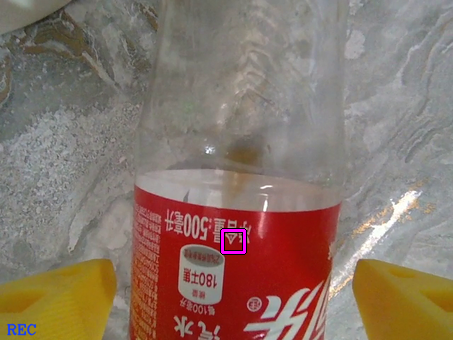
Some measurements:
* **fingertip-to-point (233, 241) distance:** 4.0 cm.
